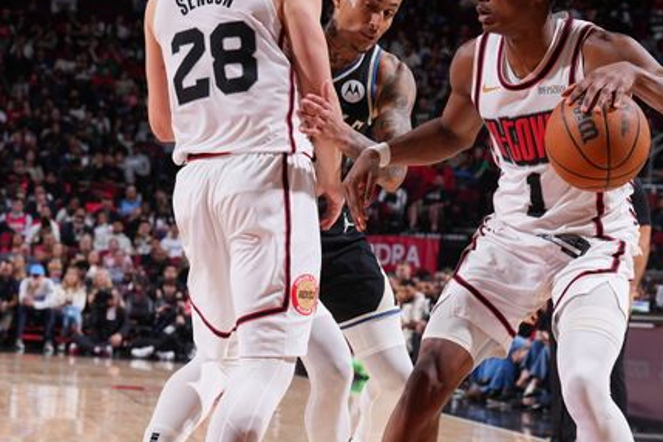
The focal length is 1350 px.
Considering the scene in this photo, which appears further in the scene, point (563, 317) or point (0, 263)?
point (0, 263)

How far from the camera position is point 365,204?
413cm

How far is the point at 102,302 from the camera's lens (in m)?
17.8

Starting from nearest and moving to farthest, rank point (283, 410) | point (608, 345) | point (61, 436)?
point (608, 345), point (61, 436), point (283, 410)

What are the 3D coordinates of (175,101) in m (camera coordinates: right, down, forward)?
(-0.47, -0.36, 4.05)

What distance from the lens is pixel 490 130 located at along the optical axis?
13.6 ft

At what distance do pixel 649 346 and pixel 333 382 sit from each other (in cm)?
771

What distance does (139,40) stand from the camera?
2572cm

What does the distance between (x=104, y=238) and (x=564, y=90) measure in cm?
1572

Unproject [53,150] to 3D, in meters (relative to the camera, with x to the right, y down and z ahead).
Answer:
(-4.48, -1.13, 21.90)

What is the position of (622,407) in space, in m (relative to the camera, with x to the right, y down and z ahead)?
(1.67, 1.07, 7.66)

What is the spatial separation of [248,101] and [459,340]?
0.93 m

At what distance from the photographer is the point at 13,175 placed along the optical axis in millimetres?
21083

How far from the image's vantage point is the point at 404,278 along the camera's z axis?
53.8 feet

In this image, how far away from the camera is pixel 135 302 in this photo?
17908 mm

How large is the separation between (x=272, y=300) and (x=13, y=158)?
18462 millimetres

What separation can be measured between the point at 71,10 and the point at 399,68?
22.4m

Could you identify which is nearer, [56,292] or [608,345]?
[608,345]

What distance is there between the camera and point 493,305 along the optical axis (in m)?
3.95

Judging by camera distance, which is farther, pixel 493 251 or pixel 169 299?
pixel 169 299

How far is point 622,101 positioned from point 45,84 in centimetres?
2140

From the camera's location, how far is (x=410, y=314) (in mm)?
15668

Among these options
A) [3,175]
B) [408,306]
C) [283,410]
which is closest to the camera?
[283,410]
